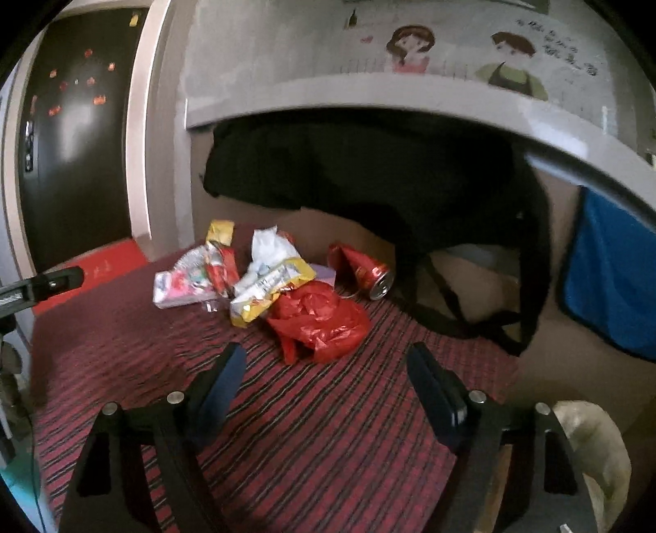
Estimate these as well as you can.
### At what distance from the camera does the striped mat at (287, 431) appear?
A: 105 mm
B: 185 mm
B

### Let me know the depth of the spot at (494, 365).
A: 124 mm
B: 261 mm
B

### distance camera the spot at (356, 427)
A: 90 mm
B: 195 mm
B

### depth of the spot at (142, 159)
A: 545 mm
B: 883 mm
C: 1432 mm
C

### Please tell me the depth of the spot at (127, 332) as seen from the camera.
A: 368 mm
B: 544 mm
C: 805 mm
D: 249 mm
D

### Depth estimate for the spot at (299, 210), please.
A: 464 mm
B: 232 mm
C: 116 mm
A

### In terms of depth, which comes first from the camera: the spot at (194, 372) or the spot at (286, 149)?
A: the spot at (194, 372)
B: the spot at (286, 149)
A

